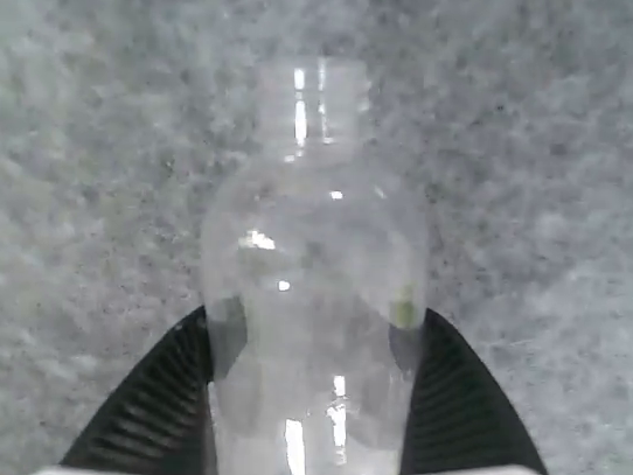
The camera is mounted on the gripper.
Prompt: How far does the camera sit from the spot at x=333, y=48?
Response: The distance between the camera and the spot at x=333, y=48 comes out to 12.7 cm.

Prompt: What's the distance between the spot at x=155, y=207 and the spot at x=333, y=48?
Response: A string stretched from the spot at x=155, y=207 to the spot at x=333, y=48 would measure 6.1 cm.

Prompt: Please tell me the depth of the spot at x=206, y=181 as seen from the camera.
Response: The scene depth at the spot at x=206, y=181 is 13.8 cm.

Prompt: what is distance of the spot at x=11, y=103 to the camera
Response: From where the picture was taken, the spot at x=11, y=103 is about 13.1 cm away.

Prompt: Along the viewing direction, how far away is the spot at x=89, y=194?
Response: Seen from the camera, the spot at x=89, y=194 lies at a depth of 13.9 cm.

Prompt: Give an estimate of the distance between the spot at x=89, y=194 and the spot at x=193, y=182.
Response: The distance from the spot at x=89, y=194 to the spot at x=193, y=182 is 2.7 cm.

